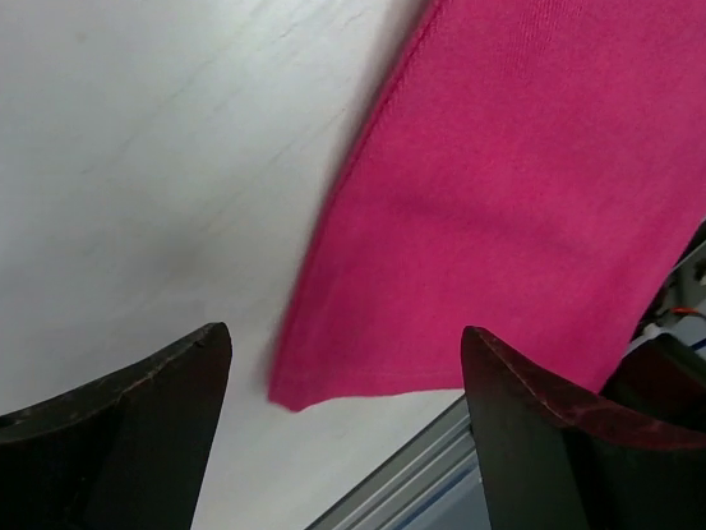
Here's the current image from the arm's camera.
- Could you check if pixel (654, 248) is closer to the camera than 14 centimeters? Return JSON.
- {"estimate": false}
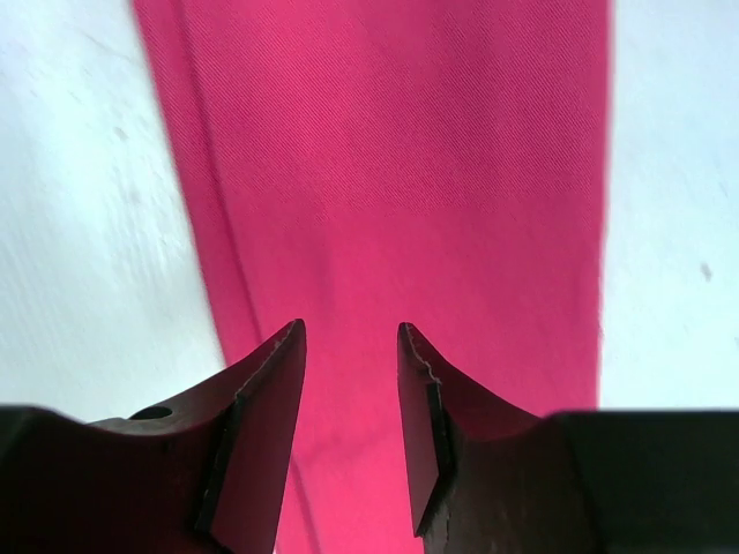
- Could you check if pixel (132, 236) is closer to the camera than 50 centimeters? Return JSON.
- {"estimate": true}
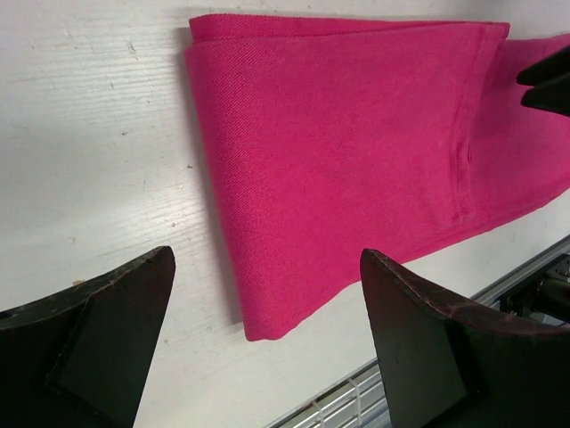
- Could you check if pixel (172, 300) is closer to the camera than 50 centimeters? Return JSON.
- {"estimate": true}
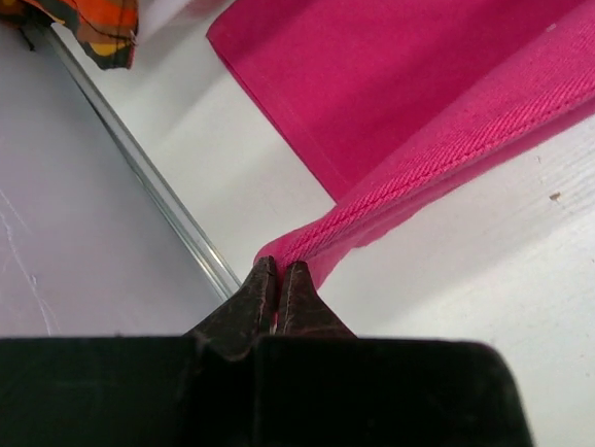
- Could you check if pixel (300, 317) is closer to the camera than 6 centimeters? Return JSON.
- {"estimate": false}
